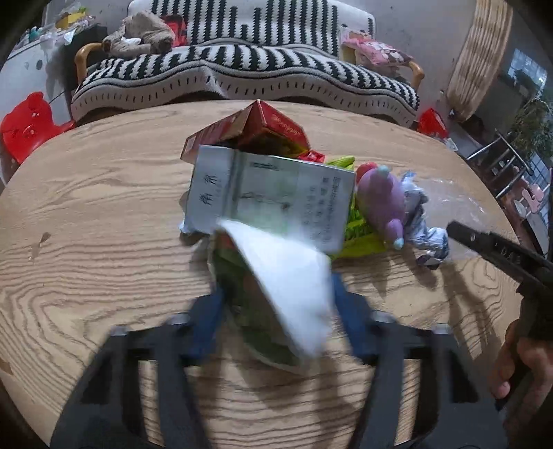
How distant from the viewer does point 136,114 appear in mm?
279

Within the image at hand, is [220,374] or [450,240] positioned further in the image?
[450,240]

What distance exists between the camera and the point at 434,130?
1564 millimetres

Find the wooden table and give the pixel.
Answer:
[86,225]

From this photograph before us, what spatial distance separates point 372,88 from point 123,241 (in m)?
0.986

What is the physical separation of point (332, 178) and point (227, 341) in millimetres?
123

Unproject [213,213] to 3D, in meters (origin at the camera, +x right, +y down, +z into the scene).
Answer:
(-0.038, -0.006, 0.122)

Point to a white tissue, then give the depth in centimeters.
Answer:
(290,283), 9.1 centimeters

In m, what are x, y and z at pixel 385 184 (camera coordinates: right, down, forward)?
(0.077, -0.028, 0.135)

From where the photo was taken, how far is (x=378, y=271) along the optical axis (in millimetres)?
165

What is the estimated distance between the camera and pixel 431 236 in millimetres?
153

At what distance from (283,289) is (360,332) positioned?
0.037m

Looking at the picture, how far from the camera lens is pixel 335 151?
269 millimetres

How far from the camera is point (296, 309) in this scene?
84 mm

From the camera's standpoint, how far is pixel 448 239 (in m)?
0.161

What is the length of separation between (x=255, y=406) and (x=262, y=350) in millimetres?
39

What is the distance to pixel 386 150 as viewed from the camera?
0.309 meters

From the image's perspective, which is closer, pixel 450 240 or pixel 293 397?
pixel 293 397

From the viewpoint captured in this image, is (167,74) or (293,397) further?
(167,74)
